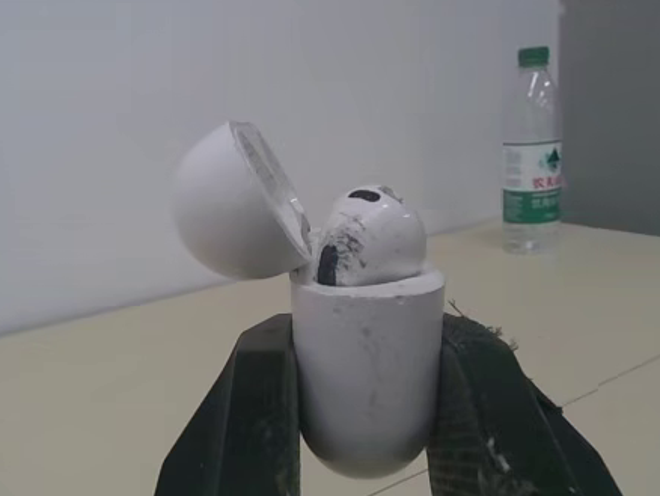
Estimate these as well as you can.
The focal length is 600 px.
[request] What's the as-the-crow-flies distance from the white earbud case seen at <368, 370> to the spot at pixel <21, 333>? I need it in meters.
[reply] roughly 0.592 m
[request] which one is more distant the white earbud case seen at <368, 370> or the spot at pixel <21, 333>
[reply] the spot at pixel <21, 333>
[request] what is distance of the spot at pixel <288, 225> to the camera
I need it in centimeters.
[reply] roughly 7.4 cm
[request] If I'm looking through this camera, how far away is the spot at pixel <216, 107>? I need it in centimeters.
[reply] roughly 66.9 cm
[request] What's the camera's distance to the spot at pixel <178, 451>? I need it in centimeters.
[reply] roughly 6.4 cm
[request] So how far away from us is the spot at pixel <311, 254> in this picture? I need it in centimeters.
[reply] roughly 7.6 cm
